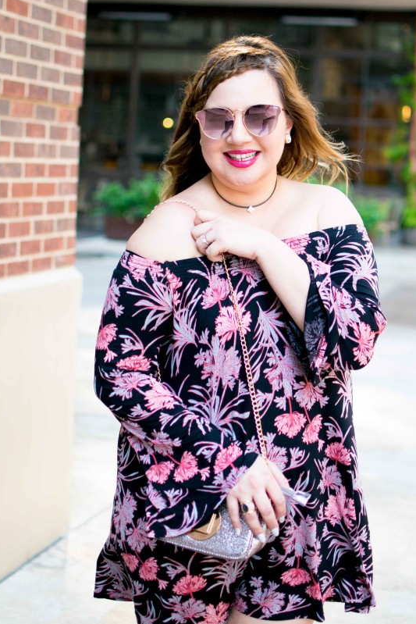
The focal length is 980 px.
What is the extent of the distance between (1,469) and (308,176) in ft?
6.33

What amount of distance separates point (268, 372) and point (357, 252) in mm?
324

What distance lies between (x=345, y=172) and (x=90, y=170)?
20812 millimetres

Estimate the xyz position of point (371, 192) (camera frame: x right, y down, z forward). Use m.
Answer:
(3.50, -2.55, 20.83)

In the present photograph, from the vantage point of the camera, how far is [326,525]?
211cm

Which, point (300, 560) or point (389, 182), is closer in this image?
point (300, 560)

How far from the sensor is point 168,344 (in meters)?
2.01

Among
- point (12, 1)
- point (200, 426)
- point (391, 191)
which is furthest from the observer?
point (391, 191)

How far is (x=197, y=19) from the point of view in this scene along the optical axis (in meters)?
21.5

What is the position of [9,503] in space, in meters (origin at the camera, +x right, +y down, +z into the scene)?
(-0.76, 0.73, 3.79)

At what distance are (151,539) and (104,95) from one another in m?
21.3

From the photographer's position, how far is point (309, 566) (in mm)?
2070

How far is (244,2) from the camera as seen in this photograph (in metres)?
20.7

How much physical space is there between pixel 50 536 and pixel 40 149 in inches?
64.0

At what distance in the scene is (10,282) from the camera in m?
3.74

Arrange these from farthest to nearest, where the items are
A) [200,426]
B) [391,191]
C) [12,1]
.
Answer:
[391,191] → [12,1] → [200,426]

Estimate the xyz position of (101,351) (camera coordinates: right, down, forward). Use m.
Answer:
(-0.21, 0.08, 1.96)

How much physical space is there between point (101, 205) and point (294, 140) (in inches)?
806

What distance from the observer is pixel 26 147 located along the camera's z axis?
3799 millimetres

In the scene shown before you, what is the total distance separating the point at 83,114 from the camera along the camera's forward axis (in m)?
22.7

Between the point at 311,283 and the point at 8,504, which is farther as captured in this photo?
the point at 8,504

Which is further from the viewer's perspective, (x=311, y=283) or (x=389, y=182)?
(x=389, y=182)

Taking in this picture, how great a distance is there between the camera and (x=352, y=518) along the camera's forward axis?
2126mm
